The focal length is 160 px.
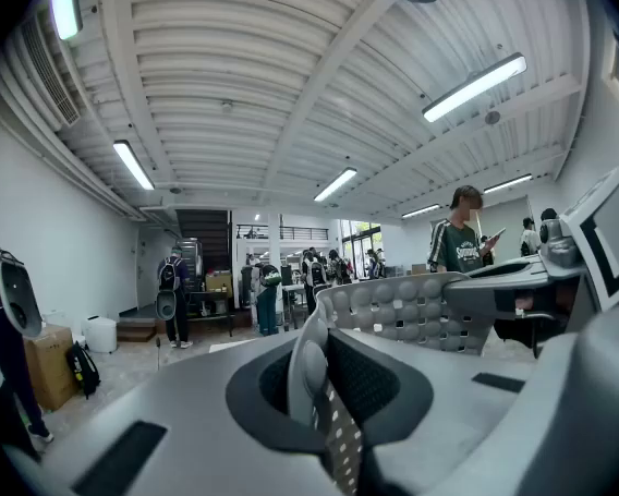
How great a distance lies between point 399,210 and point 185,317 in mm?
5800

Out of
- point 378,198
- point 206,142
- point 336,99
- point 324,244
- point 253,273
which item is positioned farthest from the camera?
point 324,244

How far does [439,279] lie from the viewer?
149 mm

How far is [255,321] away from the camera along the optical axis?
9.906 ft

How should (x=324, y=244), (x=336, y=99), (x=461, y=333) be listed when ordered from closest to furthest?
(x=461, y=333) < (x=336, y=99) < (x=324, y=244)

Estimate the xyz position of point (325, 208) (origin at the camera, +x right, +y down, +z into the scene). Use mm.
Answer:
(430, -1091, 4477)

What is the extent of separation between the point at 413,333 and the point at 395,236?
5854 mm

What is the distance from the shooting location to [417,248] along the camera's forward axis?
198.06 inches

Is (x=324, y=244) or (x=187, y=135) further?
(x=324, y=244)

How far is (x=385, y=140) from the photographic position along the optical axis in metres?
1.990

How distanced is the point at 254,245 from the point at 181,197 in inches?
79.81

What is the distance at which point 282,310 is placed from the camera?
345.6 centimetres

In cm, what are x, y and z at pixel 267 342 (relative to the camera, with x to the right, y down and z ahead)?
(-2.5, 5.5, 8.8)

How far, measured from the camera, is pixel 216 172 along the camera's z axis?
99.15 inches

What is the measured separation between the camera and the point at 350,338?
9.3 cm

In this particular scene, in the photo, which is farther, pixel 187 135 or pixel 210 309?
pixel 210 309

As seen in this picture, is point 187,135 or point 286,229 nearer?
point 187,135

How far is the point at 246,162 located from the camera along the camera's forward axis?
7.893ft

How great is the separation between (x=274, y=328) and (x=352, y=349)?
308.3 cm

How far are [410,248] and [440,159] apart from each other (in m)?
3.444

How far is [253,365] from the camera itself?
6.4 cm

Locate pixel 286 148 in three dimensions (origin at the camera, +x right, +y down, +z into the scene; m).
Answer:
(-0.329, -1.322, 2.011)

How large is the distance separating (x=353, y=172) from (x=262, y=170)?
5.018 feet
